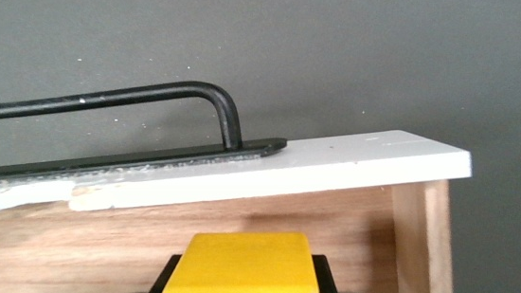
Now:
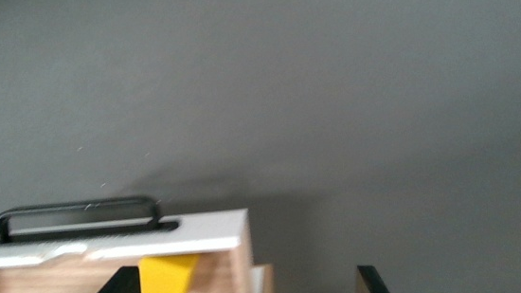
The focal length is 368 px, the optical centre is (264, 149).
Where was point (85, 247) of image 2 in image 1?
[72, 185]
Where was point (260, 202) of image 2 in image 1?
hidden
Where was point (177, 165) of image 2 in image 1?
[235, 87]
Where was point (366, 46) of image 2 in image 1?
out of view
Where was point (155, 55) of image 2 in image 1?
out of view
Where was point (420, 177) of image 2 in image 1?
out of view
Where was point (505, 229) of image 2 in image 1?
out of view
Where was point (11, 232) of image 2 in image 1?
out of view
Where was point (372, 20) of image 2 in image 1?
out of view
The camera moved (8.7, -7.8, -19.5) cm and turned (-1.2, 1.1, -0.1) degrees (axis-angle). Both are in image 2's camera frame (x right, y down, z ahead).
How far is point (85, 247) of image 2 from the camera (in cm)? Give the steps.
In image 1: (72, 185)
Lens distortion: small
Without the rotation = (72, 185) rotated by (1.2, -1.1, 0.1) degrees = (63, 177)
Shift in y = 177 - 247 = -70 px
Pixels from centre = 177 - 149 = 28 px
Depth = (focal length * move down - pixels from centre * move ahead) / shift = (368 * (-7.8) - 28 * (-19.5)) / (-70) = (-2870.4 - (-546)) / (-70) = -2324.4 / (-70) = 33.2 cm
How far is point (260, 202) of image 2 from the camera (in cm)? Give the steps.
In image 1: hidden, so can't triangulate
Depth by eye ≈ 50.0 cm
